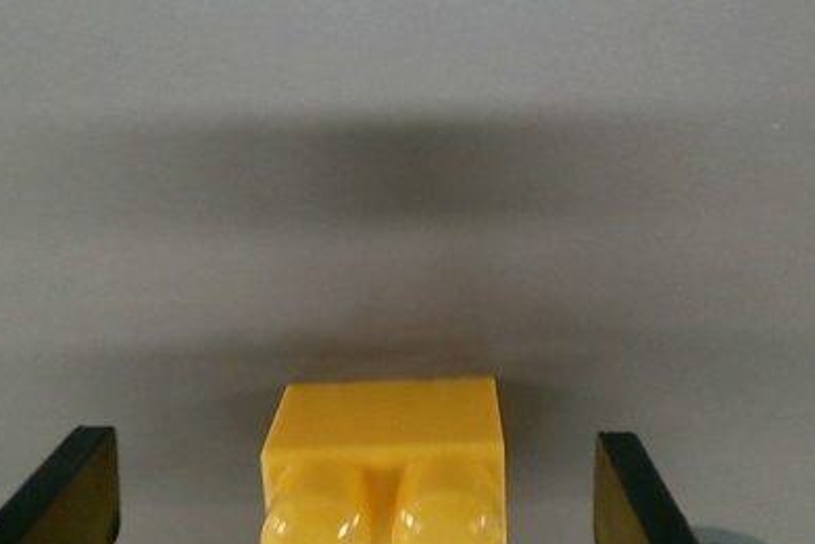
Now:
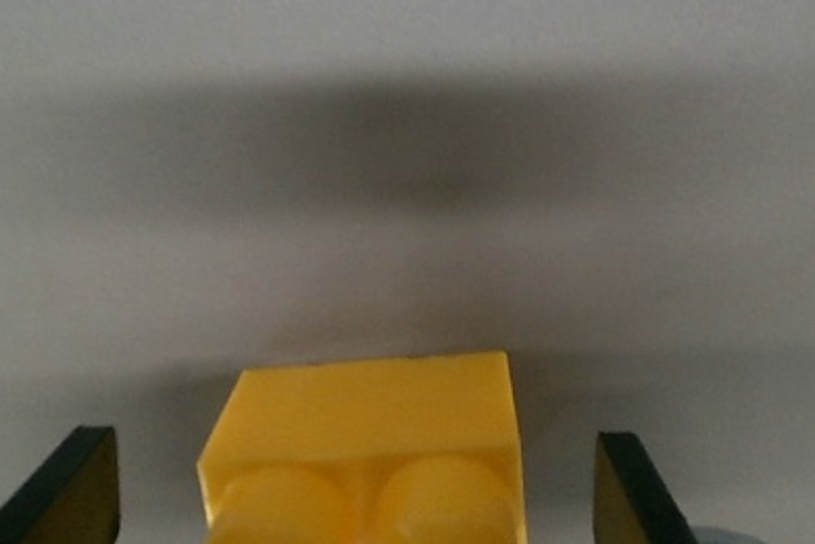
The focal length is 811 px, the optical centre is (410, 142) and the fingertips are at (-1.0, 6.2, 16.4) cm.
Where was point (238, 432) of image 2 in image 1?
[289, 431]
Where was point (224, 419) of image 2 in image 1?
[277, 421]
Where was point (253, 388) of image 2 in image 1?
[297, 398]
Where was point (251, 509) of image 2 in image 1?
[301, 489]
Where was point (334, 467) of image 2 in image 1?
[363, 461]
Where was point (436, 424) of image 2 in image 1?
[440, 431]
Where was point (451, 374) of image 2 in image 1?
[452, 393]
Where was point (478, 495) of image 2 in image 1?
[471, 484]
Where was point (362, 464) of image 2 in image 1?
[384, 459]
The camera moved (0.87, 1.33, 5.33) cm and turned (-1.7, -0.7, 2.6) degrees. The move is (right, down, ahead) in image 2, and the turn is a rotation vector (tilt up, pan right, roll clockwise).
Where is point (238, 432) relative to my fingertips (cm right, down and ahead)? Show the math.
In image 1: (289, 431)
Lens distortion: small
With the camera's turn undone = (289, 431) rotated by (1.7, 0.7, -2.6) degrees = (313, 409)
Disparity in x = 313 - 238 = 75 px
Pixels from centre = 313 - 410 = -97 px
Depth = (focal length * move right - pixels from centre * move ahead) / disparity = (811 * 0.87 - (-97) * 5.33) / 75 = (705.57 - (-517.01)) / 75 = 1222.58 / 75 = 16.3 cm
Right of the camera = (x - centre x) * depth / focal length = (238 - 410) * 16.3 / 811 = -3.5 cm
Down from the camera = (y - centre y) * depth / focal length = (432 - 142) * 16.3 / 811 = 5.8 cm
Offset = (right, down, depth) - fingertips = (-3.5, 5.8, 16.3) - (-1.0, 6.2, 16.4) = (-2.5, -0.4, -0.1) cm
Would closing now pinch that exact spot? maybe
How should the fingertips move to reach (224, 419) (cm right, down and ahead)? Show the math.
In image 1: (277, 421)
Lens distortion: small
With the camera's turn undone = (277, 421) rotated by (1.7, 0.7, -2.6) degrees = (300, 399)
Disparity in x = 300 - 224 = 76 px
Pixels from centre = 300 - 410 = -110 px
Depth = (focal length * move right - pixels from centre * move ahead) / disparity = (811 * 0.87 - (-110) * 5.33) / 76 = (705.57 - (-586.3)) / 76 = 1291.87 / 76 = 17.0 cm
Right of the camera = (x - centre x) * depth / focal length = (224 - 410) * 17.0 / 811 = -3.9 cm
Down from the camera = (y - centre y) * depth / focal length = (419 - 142) * 17.0 / 811 = 5.8 cm
Offset = (right, down, depth) - fingertips = (-3.9, 5.8, 17.0) - (-1.0, 6.2, 16.4) = (-2.9, -0.4, 0.6) cm
Would closing now pinch that exact spot? maybe
